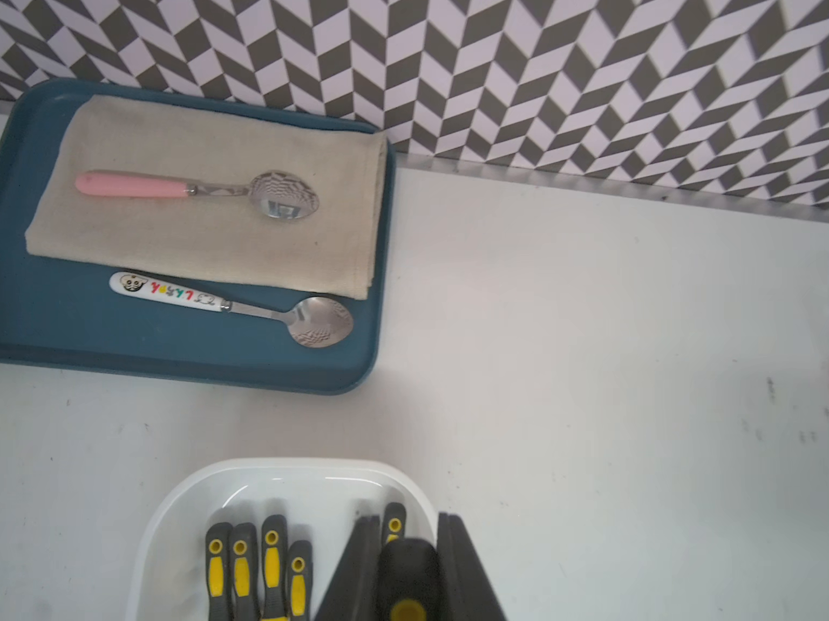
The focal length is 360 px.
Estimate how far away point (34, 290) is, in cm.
28.8
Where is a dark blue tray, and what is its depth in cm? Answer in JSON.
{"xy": [11, 310], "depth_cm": 28.1}
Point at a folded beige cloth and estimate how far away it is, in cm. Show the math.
Location: (208, 237)
Edges: (52, 174), (378, 219)
Span in pixels = √((378 − 52)² + (219 − 174)²) = 329 px
True span ≈ 26.7 cm
Distance from the camera = focal length × true span ÷ span in pixels = 360 × 26.7 ÷ 329 = 29.2 cm
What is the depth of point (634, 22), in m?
0.245
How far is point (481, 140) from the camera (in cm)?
34.0
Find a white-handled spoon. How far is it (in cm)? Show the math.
Location: (168, 293)
Edges: (150, 300), (352, 326)
Span in pixels = √((352 − 150)² + (326 − 300)²) = 204 px
True span ≈ 16.6 cm
Distance from the camera = focal length × true span ÷ span in pixels = 360 × 16.6 ÷ 204 = 29.3 cm
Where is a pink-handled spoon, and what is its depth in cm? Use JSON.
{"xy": [134, 186], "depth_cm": 29.2}
